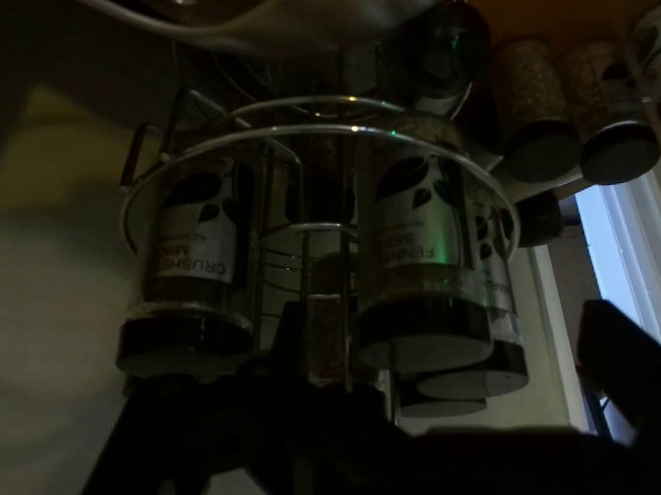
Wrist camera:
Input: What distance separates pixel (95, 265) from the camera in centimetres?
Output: 26.2 cm
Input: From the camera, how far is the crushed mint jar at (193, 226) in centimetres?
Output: 17.5 cm
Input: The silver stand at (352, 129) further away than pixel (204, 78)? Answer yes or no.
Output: no
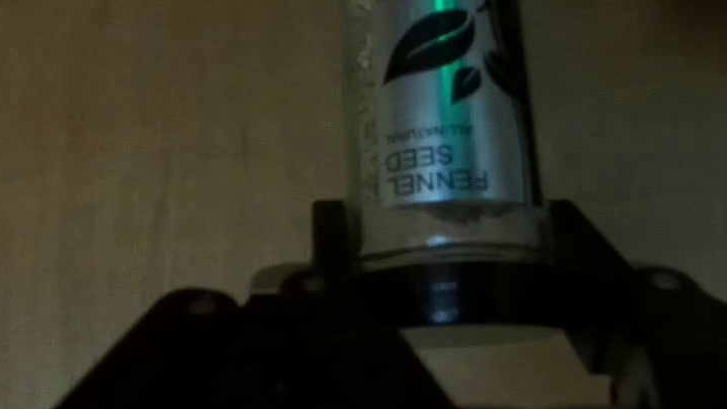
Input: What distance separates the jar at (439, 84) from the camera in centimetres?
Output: 15.3 cm
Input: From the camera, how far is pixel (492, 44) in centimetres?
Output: 15.9 cm
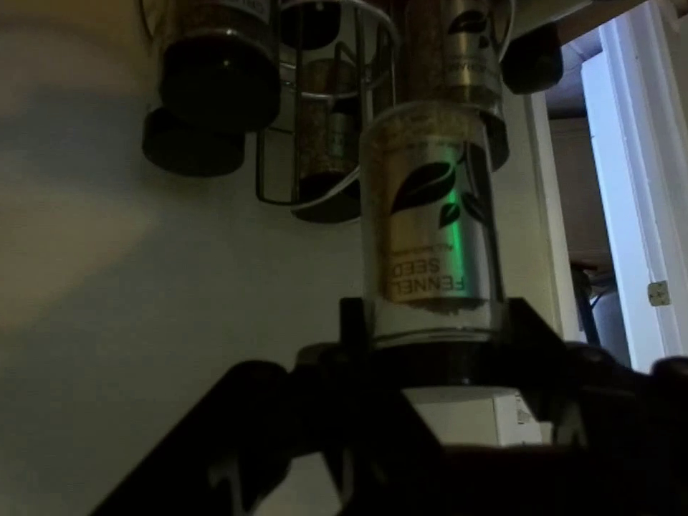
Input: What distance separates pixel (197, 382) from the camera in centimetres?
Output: 27.4 cm
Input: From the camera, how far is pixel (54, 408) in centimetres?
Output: 23.0 cm
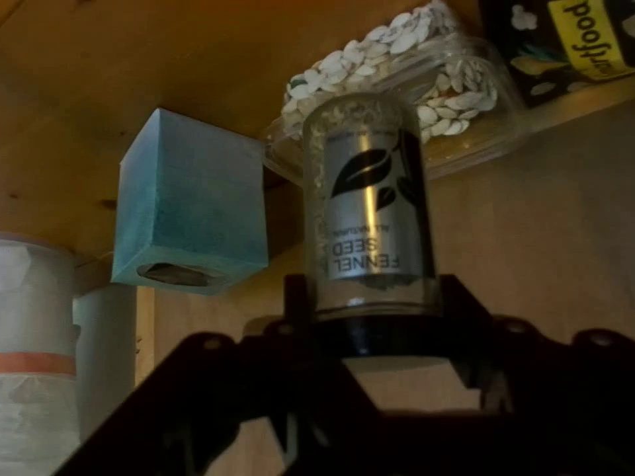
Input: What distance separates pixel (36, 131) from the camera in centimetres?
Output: 44.1 cm
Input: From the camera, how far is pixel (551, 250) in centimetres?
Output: 38.1 cm
